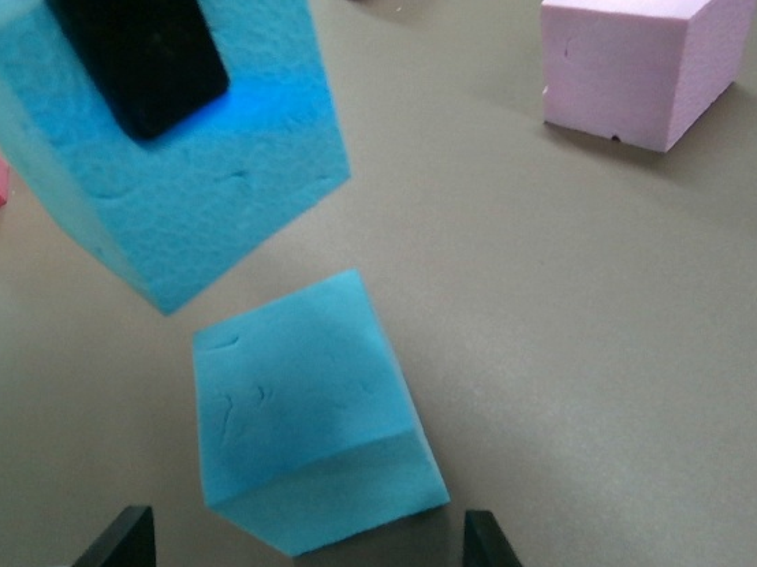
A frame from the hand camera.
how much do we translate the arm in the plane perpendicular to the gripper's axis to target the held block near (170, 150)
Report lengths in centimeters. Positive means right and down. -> [-2.6, -10.2]
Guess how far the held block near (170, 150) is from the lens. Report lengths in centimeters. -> 10.7
